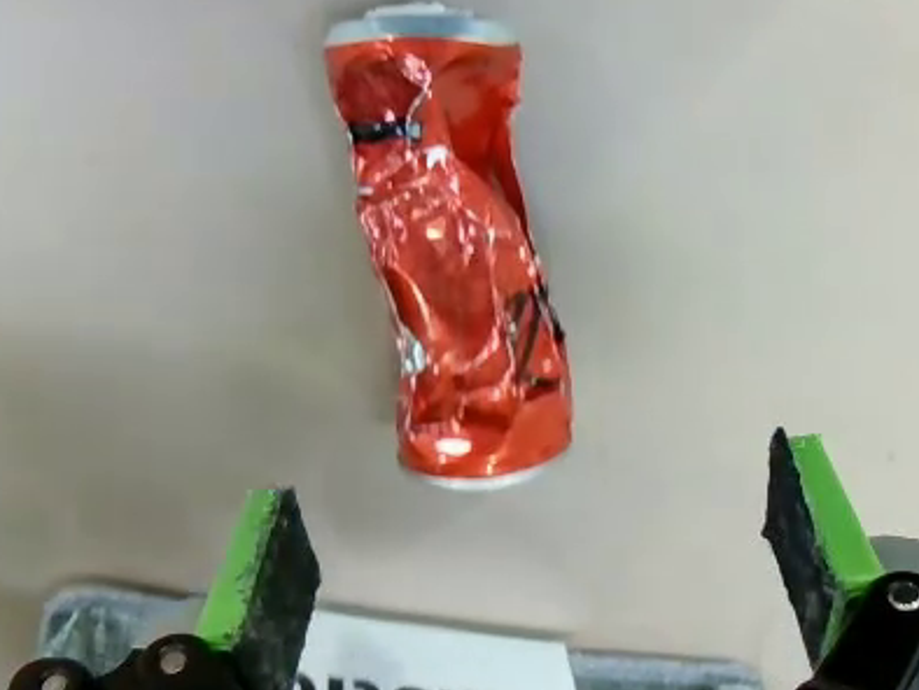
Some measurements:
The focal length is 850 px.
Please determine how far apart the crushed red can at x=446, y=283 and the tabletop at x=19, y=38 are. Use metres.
0.144
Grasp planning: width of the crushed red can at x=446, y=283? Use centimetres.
4.2
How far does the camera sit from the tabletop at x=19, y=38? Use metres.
0.215
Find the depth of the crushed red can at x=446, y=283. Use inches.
8.6
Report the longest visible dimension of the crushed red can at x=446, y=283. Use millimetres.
124
